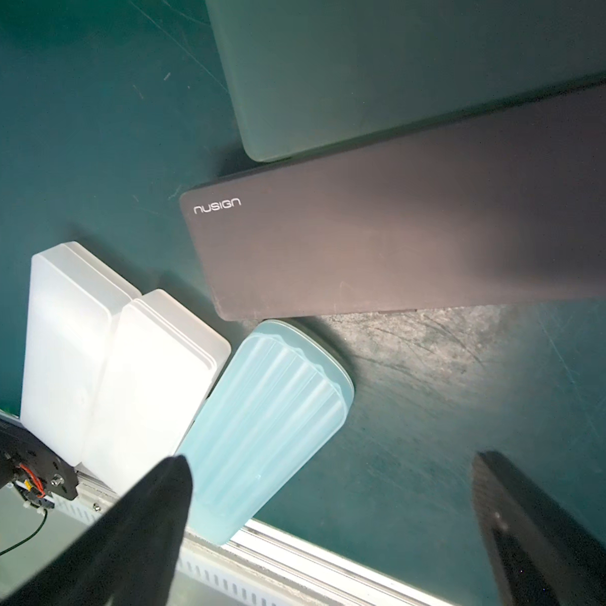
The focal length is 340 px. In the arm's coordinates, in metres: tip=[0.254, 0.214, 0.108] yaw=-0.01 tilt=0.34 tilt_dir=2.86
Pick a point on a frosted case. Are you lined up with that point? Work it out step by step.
Frosted case: pixel (364, 79)
Going straight down, the gripper lands at: (386, 319)
Error right in the image ≈ -0.011 m
Error up in the image ≈ 0.104 m
Image right, in the arm's axes = (cos(yaw), sin(yaw)) = (cos(-0.01), sin(-0.01)) = (1.000, -0.010)
Image up, in the arm's axes = (-sin(yaw), cos(yaw)) = (0.010, 1.000)
Move = error right · image right + error up · image up = -0.011 · (1.000, -0.010) + 0.104 · (0.010, 1.000) = (-0.010, 0.104) m
Goal = tip + move = (0.254, 0.214) + (-0.010, 0.104) = (0.244, 0.318) m
Length of the move = √((-0.010)² + 0.104²) = 0.104 m
Lined up (within 0.02 m)? 0.104 ≥ 0.02, so no
